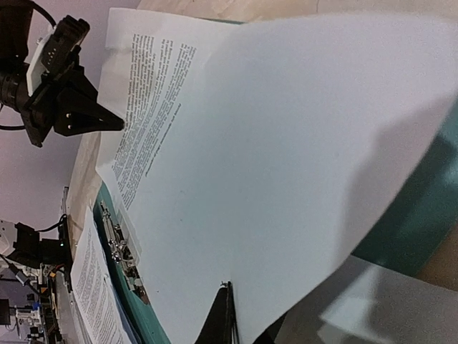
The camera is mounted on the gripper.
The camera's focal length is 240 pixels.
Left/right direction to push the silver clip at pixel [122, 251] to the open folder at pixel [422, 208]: right.
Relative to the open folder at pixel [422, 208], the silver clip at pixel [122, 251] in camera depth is farther.
